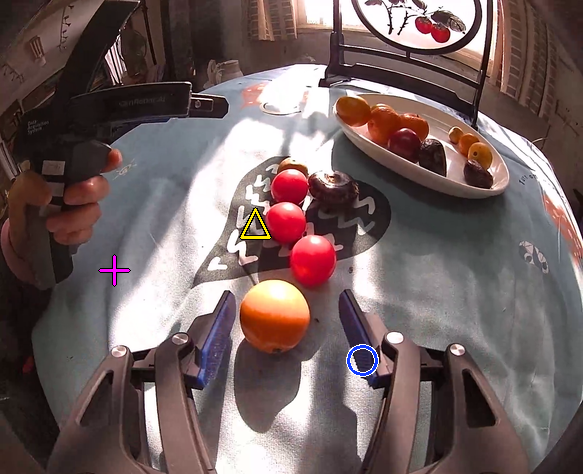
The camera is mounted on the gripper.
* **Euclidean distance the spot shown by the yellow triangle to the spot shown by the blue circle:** 13.3 cm
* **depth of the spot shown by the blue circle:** 7.5 cm
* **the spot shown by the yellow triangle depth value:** 18.0 cm
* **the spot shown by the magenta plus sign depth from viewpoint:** 15.6 cm
